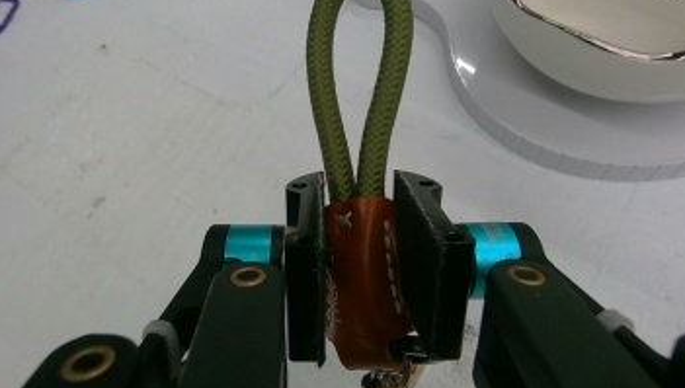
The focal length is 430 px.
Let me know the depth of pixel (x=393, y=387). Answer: Estimated at 4 in.
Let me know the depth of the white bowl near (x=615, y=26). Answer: Estimated at 9 in.
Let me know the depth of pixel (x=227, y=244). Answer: Estimated at 3 in.
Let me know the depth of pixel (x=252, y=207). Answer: Estimated at 10 in.
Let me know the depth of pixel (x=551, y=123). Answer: Estimated at 9 in.
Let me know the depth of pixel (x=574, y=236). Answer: Estimated at 8 in.
